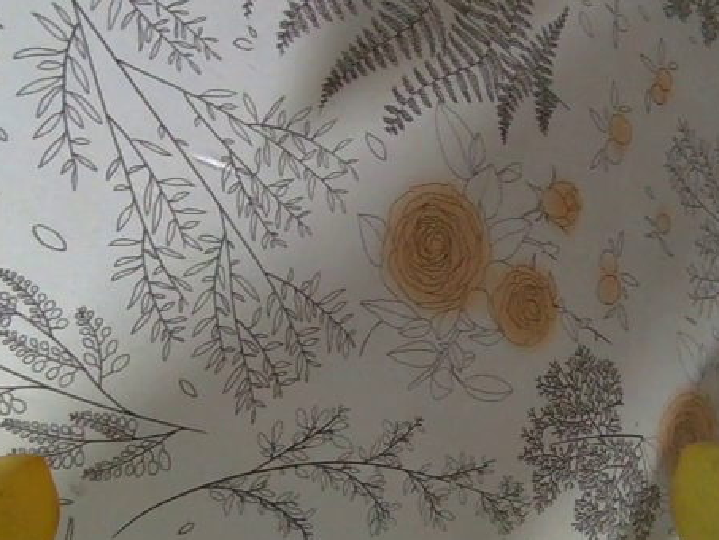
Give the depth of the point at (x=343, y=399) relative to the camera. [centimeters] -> approximately 17.3 cm
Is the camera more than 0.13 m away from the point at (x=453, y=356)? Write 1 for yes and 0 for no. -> 1
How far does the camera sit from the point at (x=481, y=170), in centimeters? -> approximately 20.0 cm
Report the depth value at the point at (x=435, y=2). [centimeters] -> approximately 19.1 cm
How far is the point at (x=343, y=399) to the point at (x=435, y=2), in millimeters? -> approximately 124 mm
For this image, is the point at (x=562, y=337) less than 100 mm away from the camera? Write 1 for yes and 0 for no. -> 0
